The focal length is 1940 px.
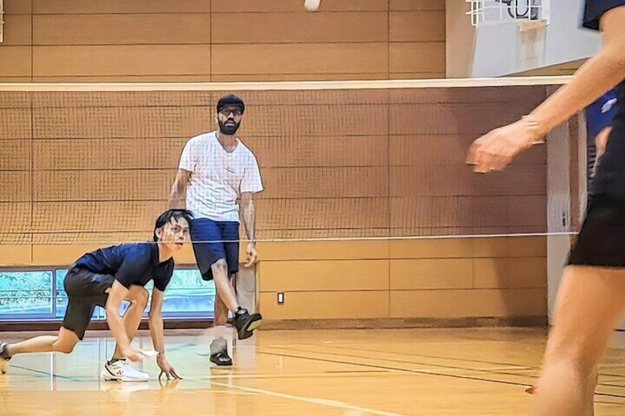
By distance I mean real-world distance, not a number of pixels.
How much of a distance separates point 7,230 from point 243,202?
199 inches

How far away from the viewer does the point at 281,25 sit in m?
19.1

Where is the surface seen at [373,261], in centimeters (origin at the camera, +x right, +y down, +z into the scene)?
(60, 53, 1918)

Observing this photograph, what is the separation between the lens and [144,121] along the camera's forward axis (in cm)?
1602

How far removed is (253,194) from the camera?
13367 millimetres

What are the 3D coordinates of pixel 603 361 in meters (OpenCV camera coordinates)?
(1.93, 1.02, 12.84)

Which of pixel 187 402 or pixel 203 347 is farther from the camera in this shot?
pixel 203 347

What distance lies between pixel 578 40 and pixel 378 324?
478 cm

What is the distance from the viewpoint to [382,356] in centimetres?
1374

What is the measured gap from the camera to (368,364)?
12796 millimetres

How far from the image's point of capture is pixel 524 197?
606 inches

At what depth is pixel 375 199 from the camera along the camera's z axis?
53.0 ft

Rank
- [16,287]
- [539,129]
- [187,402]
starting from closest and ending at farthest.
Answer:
[539,129], [187,402], [16,287]

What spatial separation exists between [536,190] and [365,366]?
3.23 meters

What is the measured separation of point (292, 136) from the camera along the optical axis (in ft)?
50.5

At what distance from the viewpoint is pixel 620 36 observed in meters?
3.44

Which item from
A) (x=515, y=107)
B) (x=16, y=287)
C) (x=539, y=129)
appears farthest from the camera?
(x=16, y=287)

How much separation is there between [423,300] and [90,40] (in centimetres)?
417

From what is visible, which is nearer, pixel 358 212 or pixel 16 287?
pixel 358 212

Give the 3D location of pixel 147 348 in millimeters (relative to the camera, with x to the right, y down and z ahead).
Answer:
(-1266, 1082, 14885)

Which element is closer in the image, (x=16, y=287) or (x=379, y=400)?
(x=379, y=400)

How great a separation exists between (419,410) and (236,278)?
10.1 meters

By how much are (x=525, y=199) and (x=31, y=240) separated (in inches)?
197
